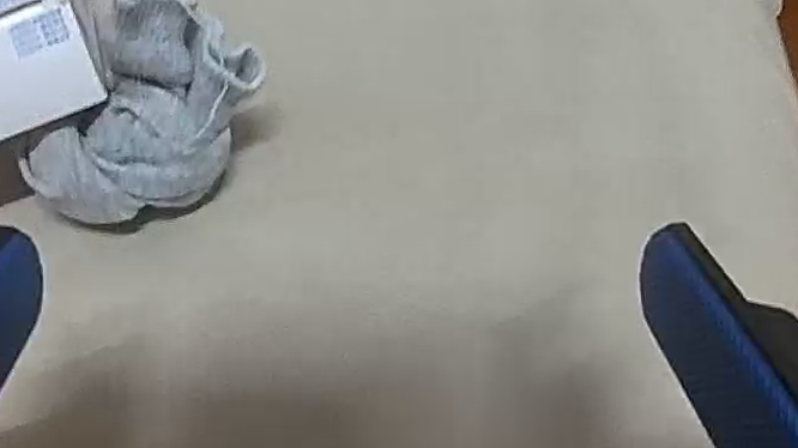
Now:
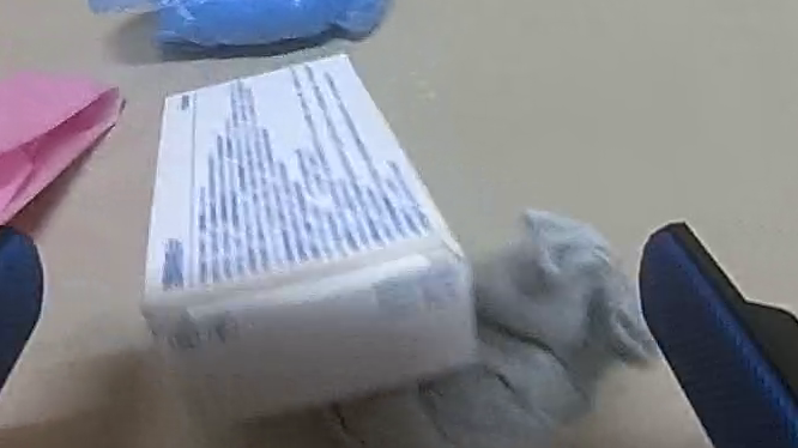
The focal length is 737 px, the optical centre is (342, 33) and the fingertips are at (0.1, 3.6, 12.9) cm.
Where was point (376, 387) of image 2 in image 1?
[33, 120]
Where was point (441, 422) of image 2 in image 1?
[96, 155]
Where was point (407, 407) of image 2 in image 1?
[64, 146]
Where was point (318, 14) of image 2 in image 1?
out of view
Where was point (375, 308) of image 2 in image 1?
[12, 47]
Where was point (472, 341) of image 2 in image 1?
[96, 76]
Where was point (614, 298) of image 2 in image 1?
[204, 36]
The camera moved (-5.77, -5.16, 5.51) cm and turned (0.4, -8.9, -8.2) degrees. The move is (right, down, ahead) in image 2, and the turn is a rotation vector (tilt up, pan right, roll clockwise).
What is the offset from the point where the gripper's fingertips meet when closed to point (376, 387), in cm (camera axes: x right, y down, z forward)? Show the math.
Same point in image 1: (33, 120)
Lens distortion: too large to triangulate
Depth by eye ≈ 12.4 cm
Right of the camera ≈ 0.6 cm
Down from the camera ≈ 6.5 cm
From the fingertips = (right, down, depth) - fingertips = (0.6, 6.5, 12.4) - (0.1, 3.6, 12.9) = (0.5, 2.9, -0.5) cm
Between the fingers? no
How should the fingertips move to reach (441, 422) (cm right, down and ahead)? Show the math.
Same point in image 1: (96, 155)
Lens distortion: too large to triangulate
Depth by eye ≈ 12.9 cm
Right of the camera ≈ 1.9 cm
Down from the camera ≈ 7.6 cm
From the fingertips = (right, down, depth) - fingertips = (1.9, 7.6, 12.9) - (0.1, 3.6, 12.9) = (1.8, 4.0, 0.0) cm
Between the fingers? no
